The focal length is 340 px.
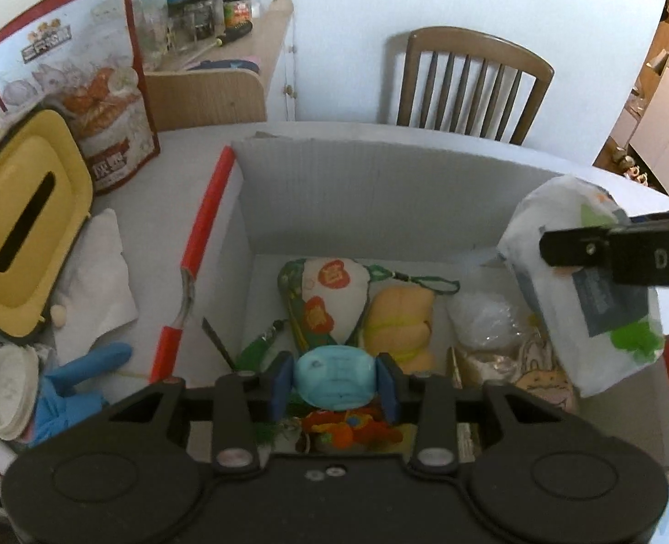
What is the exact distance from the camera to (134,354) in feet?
0.68

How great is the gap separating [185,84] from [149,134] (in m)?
0.08

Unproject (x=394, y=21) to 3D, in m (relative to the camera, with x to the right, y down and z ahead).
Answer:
(0.150, -0.663, 0.703)

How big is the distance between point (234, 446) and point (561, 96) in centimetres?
125.8

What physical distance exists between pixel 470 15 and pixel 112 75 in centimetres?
88.7

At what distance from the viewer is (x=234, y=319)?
0.20m

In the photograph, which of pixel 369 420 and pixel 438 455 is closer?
pixel 438 455

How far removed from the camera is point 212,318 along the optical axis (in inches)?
6.20

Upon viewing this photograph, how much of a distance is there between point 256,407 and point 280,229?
15.9 centimetres

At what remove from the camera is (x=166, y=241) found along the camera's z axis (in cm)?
26.2

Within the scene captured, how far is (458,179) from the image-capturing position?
198 mm

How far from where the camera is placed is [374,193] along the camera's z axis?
0.21 m

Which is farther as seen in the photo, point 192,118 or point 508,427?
point 192,118

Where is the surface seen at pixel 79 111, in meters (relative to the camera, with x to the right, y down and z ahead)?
(-0.231, -0.146, 0.213)

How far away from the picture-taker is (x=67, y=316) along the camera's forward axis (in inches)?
8.36

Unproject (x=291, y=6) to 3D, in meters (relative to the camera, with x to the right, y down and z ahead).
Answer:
(-0.113, -0.662, 0.643)

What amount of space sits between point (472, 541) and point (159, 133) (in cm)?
45.0

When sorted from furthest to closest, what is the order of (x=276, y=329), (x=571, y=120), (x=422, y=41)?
(x=571, y=120) → (x=422, y=41) → (x=276, y=329)

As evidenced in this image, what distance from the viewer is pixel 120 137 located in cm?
26.4

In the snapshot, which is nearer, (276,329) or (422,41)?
(276,329)

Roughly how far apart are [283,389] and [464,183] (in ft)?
0.55

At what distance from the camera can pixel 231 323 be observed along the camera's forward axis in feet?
0.63

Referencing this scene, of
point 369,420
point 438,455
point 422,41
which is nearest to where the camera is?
point 438,455
